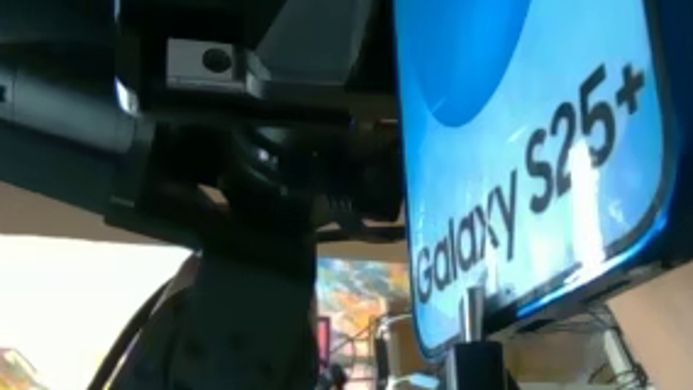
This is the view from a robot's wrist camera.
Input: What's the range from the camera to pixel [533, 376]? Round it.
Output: 229 centimeters.
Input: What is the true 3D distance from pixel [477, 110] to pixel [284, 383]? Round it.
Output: 18 centimeters.
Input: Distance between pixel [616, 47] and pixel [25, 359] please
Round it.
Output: 254 centimeters.
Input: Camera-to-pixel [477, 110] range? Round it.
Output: 10 centimeters.
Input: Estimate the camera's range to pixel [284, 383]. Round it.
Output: 26 centimeters.
